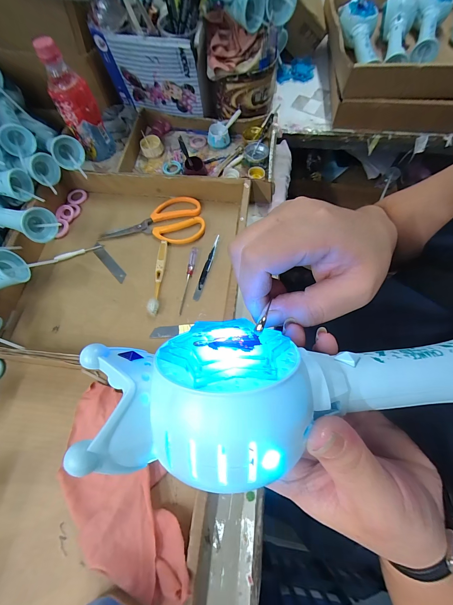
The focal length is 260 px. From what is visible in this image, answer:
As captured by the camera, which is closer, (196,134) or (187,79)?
(187,79)

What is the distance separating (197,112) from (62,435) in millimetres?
618

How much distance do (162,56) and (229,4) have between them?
0.454ft

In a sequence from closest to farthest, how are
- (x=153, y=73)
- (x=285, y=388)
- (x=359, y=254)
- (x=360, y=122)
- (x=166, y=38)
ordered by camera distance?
(x=285, y=388)
(x=359, y=254)
(x=166, y=38)
(x=153, y=73)
(x=360, y=122)

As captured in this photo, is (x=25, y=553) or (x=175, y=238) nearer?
(x=25, y=553)

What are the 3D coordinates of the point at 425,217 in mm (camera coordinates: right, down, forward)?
(187, -79, 245)

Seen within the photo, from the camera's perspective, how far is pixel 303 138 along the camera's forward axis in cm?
58.8

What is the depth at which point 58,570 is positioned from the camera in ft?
0.97

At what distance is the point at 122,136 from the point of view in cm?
55.3

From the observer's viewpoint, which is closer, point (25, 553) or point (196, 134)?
point (25, 553)

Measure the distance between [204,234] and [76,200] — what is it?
26.8 centimetres

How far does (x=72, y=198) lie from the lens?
0.51 meters

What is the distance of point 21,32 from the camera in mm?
449

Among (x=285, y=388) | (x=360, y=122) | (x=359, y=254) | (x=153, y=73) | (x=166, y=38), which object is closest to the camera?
(x=285, y=388)

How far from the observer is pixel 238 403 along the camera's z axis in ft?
0.30

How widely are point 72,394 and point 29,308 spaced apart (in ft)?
0.55

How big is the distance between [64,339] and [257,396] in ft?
1.33

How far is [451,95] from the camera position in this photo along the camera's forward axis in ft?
1.69

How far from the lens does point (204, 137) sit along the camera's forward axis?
56.9cm

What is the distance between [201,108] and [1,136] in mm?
351

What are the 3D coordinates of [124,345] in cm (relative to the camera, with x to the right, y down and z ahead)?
(-15.4, 6.4, 39.4)

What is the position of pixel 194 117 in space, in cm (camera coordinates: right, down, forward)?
(-6.6, -38.5, 54.2)

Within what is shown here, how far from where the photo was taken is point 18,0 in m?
0.40
